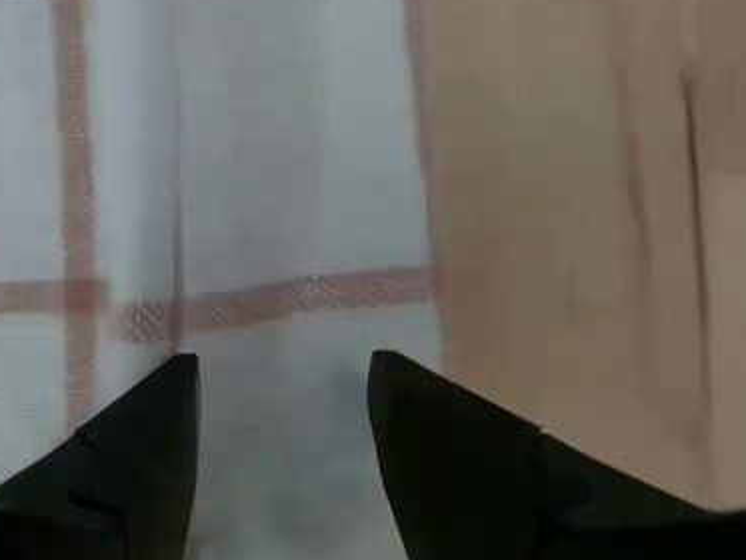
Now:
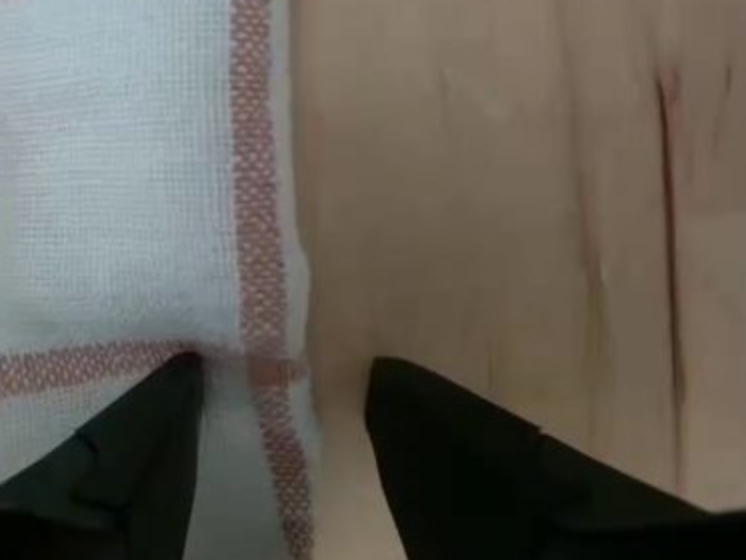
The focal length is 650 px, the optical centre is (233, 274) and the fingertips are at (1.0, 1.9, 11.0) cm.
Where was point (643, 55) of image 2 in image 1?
[673, 51]
